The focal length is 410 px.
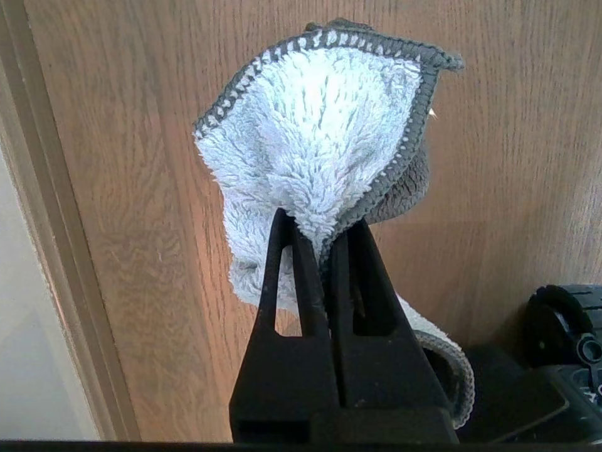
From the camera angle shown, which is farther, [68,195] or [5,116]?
[68,195]

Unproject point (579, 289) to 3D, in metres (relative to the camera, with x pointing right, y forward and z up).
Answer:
(0.323, 0.491, -0.073)

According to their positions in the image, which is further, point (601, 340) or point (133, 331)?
point (133, 331)

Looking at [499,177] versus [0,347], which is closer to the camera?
[0,347]

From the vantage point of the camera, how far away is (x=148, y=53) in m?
0.42

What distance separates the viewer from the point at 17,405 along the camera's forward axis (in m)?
0.39

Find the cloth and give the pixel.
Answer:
(320, 132)

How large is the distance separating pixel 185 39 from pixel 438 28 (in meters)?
0.26

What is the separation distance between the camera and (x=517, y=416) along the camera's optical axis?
0.36 metres

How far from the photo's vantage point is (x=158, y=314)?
0.54 m

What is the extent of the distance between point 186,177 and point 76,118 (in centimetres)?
13.0

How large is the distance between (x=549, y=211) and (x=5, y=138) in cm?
59.6

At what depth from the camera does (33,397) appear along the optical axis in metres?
0.41

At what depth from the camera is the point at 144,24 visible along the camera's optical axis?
1.328 ft

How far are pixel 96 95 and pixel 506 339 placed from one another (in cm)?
60.7

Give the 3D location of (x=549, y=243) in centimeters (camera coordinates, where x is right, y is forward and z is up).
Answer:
(31.0, 53.1, -2.3)

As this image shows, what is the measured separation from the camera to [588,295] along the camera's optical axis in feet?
1.55

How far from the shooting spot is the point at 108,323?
21.24 inches
